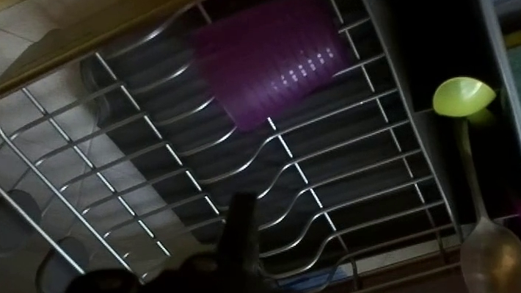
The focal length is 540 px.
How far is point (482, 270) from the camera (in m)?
0.338
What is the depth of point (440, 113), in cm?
30.6
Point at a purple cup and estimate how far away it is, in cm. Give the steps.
Pixel: (272, 62)
Edges: (208, 87), (335, 26)
Span in the image = sqrt((335 - 208)^2 + (87 - 26)^2) = 141 px
Actual span ≈ 8.7 cm
Distance = focal length * actual span / span in the image = 540 * 8.7 / 141 = 33.3 cm
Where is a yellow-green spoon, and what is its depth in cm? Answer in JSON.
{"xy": [463, 97], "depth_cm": 29.1}
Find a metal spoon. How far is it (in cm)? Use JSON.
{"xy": [497, 270], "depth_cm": 33.5}
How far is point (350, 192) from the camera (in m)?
0.477
